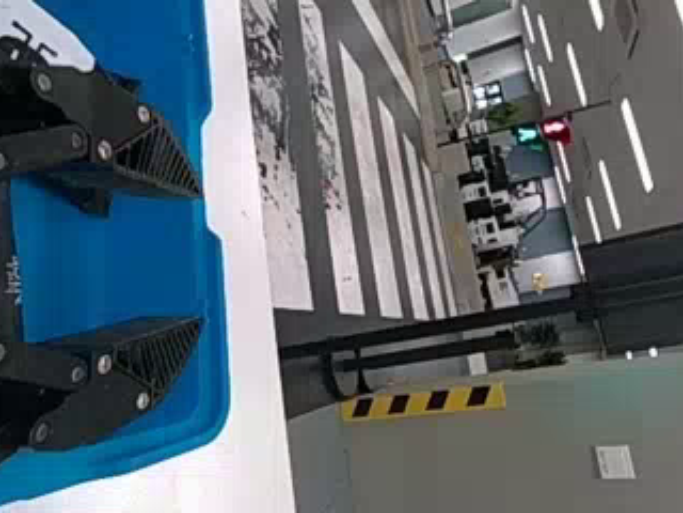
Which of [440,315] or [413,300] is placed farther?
[440,315]

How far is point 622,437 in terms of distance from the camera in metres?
1.84

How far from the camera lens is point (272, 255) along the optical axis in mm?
2034

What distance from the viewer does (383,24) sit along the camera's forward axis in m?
5.61

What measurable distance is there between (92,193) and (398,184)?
4.34m

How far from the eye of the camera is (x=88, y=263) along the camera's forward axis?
282mm

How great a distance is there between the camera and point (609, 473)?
6.029 feet

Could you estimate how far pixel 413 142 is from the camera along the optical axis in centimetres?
578.5

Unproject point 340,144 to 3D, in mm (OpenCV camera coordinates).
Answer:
(-7, -770, 3177)

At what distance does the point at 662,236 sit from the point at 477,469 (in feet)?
4.17

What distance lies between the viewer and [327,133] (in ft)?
9.79

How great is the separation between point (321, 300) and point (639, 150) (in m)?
5.05

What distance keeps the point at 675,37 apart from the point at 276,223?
13.853ft

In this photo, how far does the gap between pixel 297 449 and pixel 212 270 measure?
178.5cm

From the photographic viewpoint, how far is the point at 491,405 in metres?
2.07

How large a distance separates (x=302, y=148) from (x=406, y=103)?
12.407ft

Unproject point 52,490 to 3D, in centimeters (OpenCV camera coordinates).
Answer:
(-10.8, 8.7, 17.4)

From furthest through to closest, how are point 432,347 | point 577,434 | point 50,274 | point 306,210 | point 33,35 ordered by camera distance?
point 306,210 → point 432,347 → point 577,434 → point 50,274 → point 33,35

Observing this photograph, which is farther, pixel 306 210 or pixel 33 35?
pixel 306 210

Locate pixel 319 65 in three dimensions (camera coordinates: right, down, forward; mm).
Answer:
(-150, -1284, 3100)

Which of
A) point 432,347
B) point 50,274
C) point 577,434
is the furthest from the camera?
point 432,347

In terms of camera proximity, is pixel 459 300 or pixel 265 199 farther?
pixel 459 300

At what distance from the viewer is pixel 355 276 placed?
2925 millimetres
